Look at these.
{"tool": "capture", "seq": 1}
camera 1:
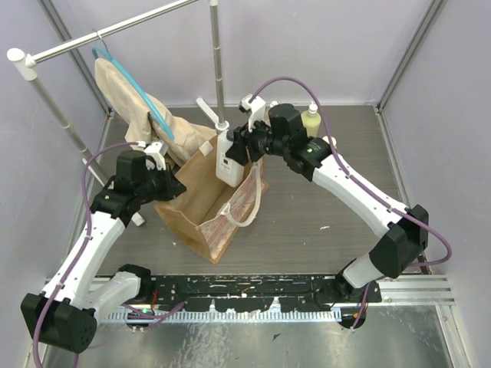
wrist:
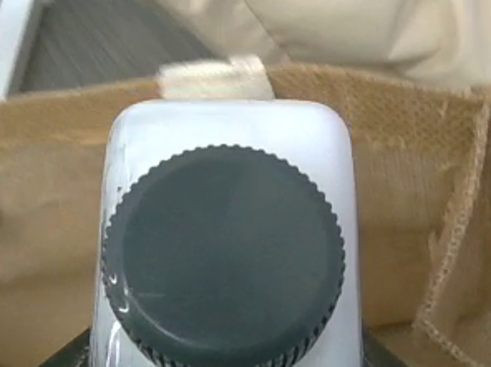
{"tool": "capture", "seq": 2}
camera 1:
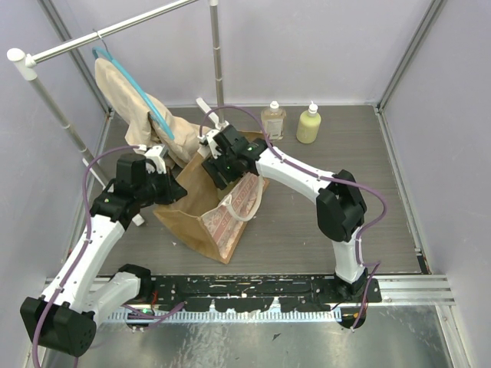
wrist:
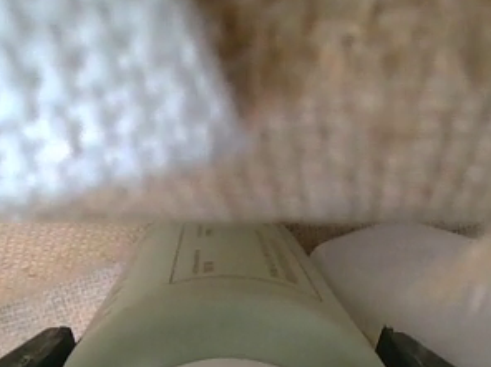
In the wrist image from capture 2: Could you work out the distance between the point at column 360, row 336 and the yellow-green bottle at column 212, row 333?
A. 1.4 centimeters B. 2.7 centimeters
B
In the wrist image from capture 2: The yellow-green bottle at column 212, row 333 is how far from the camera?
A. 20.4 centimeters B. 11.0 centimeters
B
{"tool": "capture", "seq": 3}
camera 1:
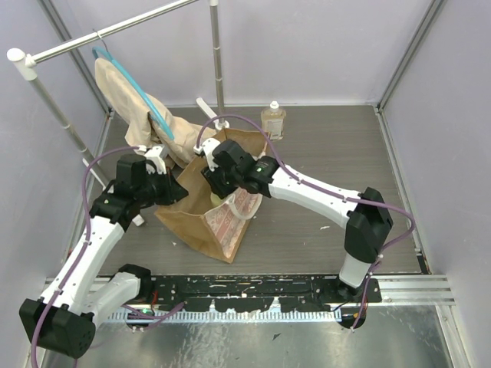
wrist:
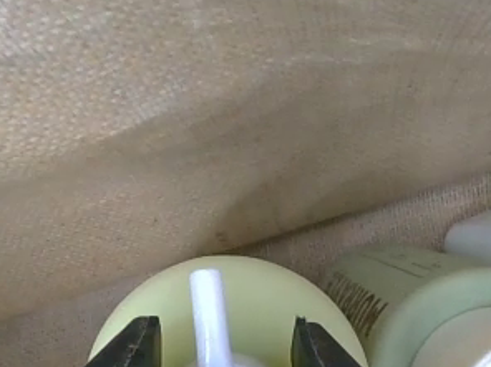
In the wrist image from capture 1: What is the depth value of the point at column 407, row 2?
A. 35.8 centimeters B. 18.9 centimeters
A
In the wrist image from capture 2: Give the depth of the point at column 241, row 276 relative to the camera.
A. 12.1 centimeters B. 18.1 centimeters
A
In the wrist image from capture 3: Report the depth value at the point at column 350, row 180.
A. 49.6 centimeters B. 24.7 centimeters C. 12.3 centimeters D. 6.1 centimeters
B
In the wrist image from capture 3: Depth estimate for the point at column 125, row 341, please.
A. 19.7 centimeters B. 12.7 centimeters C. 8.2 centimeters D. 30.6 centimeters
B
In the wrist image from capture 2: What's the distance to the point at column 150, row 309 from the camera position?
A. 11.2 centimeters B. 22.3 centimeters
A
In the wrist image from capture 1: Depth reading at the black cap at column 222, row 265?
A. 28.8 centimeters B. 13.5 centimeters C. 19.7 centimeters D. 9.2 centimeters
D
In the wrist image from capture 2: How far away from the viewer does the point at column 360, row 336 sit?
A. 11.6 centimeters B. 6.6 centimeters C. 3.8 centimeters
A
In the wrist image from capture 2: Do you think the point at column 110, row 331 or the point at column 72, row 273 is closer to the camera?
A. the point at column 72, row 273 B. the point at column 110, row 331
B
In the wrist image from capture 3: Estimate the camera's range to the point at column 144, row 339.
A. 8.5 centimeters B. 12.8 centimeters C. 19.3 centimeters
B
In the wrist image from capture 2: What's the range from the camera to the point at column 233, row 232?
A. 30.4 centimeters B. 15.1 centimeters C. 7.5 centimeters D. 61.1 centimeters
B
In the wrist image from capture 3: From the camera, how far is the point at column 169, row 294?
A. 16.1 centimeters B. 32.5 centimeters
A
